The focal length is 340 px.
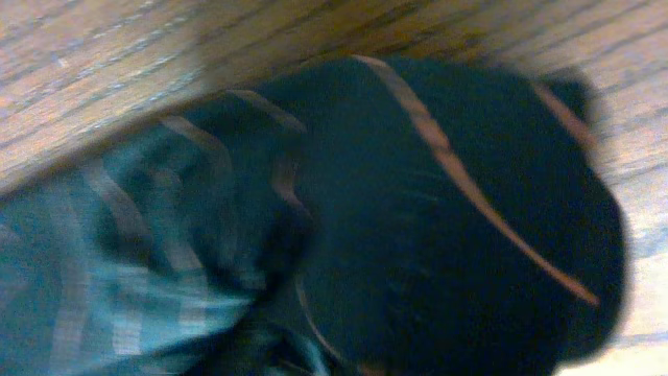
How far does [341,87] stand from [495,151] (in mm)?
32

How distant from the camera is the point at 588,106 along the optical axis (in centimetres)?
6.6

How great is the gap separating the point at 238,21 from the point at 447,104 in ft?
0.136

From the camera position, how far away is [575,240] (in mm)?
73

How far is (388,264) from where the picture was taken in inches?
2.72

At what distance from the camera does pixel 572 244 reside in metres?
0.073

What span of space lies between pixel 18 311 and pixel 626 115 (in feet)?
0.546

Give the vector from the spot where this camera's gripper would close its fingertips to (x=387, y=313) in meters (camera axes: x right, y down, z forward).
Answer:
(0.012, -0.009, -0.027)

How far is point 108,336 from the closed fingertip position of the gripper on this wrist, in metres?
0.068

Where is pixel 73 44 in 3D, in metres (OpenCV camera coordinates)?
(-0.049, -0.027, 0.064)

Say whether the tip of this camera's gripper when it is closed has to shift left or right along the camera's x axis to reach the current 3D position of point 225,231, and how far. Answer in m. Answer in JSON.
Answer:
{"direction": "left", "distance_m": 0.025}

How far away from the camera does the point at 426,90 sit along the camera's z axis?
2.48 inches

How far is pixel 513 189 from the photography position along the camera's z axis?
67mm

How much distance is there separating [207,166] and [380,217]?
3.9 centimetres

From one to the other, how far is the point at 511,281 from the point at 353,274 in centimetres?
3.3

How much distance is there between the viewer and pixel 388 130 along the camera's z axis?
6.5cm

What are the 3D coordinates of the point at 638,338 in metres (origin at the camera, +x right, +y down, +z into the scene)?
(0.093, 0.046, 0.102)

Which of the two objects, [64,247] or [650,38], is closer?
[650,38]

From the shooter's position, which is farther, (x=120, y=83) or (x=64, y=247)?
(x=64, y=247)

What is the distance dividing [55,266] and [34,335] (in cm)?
3.3

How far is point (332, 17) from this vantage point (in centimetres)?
6.1

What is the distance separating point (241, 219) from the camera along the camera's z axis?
0.078 m

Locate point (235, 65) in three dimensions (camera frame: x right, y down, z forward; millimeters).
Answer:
(-18, -23, 65)
